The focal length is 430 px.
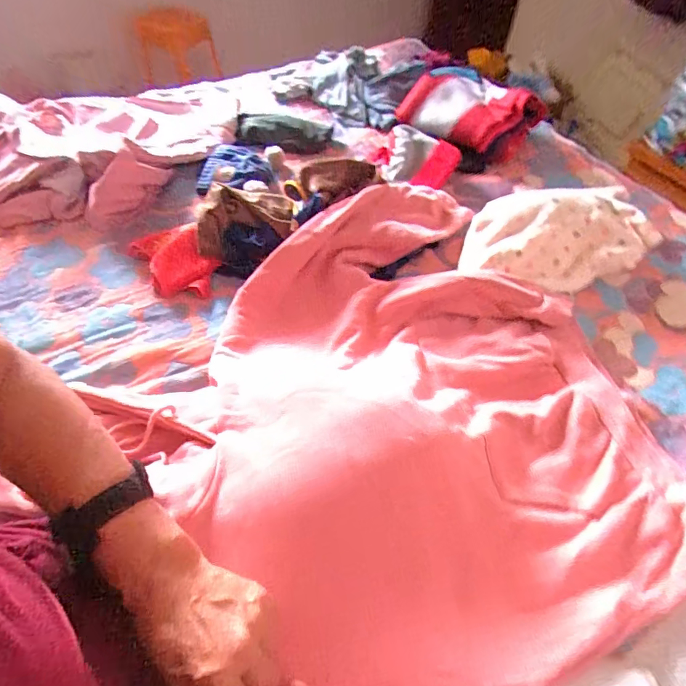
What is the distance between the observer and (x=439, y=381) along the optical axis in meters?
0.632

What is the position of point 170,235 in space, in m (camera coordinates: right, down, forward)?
(-0.310, -0.194, 0.771)

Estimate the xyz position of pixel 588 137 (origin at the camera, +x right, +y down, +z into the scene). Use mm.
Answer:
(955, -799, 1663)

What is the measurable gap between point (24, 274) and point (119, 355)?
11.45 inches

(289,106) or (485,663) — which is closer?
(485,663)

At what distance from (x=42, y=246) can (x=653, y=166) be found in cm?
150.6

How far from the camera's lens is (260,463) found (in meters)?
0.441

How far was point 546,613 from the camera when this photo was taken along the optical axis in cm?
44.8

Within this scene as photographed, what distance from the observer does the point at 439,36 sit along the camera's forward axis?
1.670m

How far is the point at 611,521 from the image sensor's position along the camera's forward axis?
1.721 ft

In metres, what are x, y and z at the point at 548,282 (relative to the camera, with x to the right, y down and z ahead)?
(0.355, -0.104, 0.738)

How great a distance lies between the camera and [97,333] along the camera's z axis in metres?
0.694

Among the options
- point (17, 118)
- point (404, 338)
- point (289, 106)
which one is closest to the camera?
point (404, 338)

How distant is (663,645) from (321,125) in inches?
44.97

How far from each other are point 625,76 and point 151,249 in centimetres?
172.3

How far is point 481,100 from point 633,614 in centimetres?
103.0

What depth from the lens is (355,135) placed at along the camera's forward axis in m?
1.102

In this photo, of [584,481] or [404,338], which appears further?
[404,338]

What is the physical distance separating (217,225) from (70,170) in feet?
1.148

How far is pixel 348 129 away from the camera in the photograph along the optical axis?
109.0 cm

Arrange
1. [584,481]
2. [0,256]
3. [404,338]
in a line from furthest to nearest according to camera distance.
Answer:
[0,256], [404,338], [584,481]

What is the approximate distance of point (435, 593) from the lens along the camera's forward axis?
0.418 metres

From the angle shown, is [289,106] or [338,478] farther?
[289,106]
